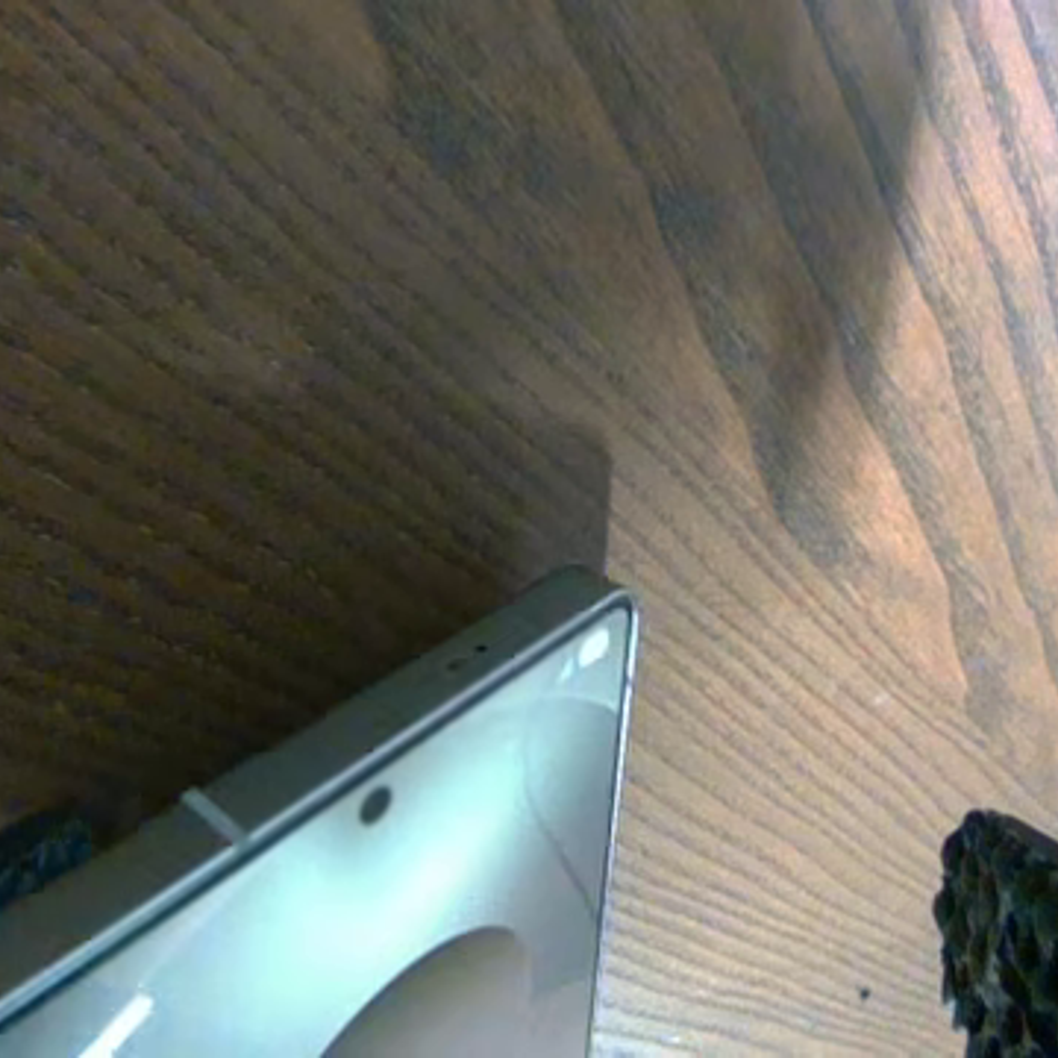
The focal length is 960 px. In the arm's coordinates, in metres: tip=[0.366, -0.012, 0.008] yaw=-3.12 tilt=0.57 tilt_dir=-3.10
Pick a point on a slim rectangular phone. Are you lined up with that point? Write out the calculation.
Slim rectangular phone: pixel (348, 909)
Going straight down, the gripper lands at: (492, 842)
Error right in the picture ~ -0.017 m
Error up in the picture ~ 0.004 m
Picture right, in the arm's axes = (cos(yaw), sin(yaw)) = (cos(-3.12), sin(-3.12)) = (-1.000, -0.022)
Picture up, in the arm's axes = (-sin(yaw), cos(yaw)) = (0.022, -1.000)
Move = error right * picture right + error up * picture up = -0.017 * (-1.000, -0.022) + 0.004 * (0.022, -1.000) = (0.017, -0.004) m
New position = tip + move = (0.366, -0.012) + (0.017, -0.004) = (0.383, -0.016) m
Length of the move = sqrt(0.017**2 + (-0.004)**2) = 0.017 m
Lined up (within 0.02 m)? 0.017 < 0.02, so yes
